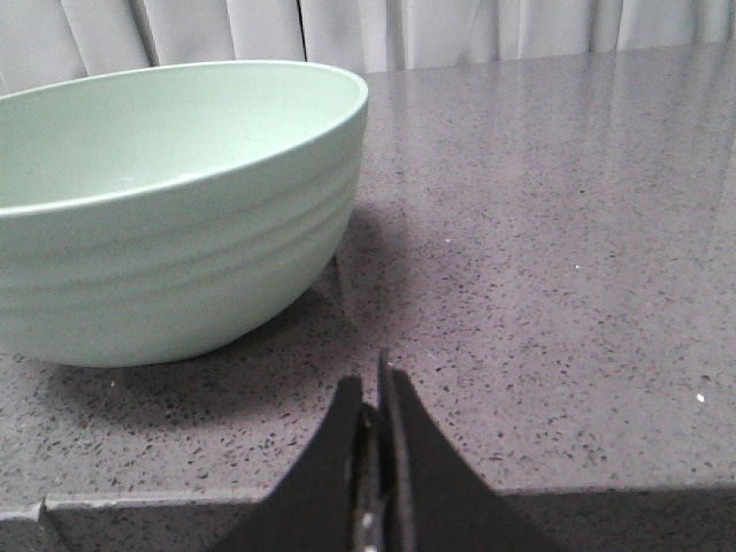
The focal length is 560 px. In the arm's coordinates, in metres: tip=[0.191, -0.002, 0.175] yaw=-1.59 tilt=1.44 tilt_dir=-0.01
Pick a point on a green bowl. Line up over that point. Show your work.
Green bowl: pixel (177, 198)
Spot straight below the gripper: below the image
Offset right in the image ≈ -0.051 m
Offset up in the image ≈ 0.058 m
Image right, in the arm's axes = (cos(yaw), sin(yaw)) = (cos(-1.59), sin(-1.59)) = (-0.019, -1.000)
Image up, in the arm's axes = (-sin(yaw), cos(yaw)) = (1.000, -0.019)
Move = offset right * image right + offset up * image up = -0.051 * (-0.019, -1.000) + 0.058 * (1.000, -0.019) = (0.059, 0.050) m
Goal = tip + move = (0.191, -0.002) + (0.059, 0.050) = (0.250, 0.048) m
Length of the move = sqrt(0.059^2 + 0.050^2) = 0.077 m
Lined up before moving (within 0.02 m)? 0.077 >= 0.02, so no
